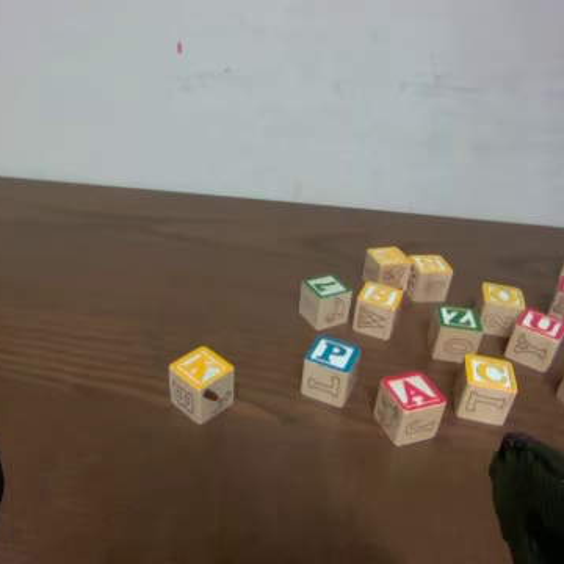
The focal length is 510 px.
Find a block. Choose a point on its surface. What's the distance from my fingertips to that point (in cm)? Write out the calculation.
Where the fingertips would meet: at (238, 462), depth ≈ 9.5 cm
Block: at (408, 412), depth ≈ 28.9 cm
Ahead = object depth - fingertip depth = 28.9 - 9.5 = 19.4 cm
Right of the fingertips ≈ 9.5 cm
Down from the fingertips ≈ 4.1 cm
Distance = √(ahead² + right² + down²) = √(19.4² + 9.5² + 4.1²) = 22.0 cm
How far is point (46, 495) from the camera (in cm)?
27.0
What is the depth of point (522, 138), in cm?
54.3
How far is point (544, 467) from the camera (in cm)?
7.9
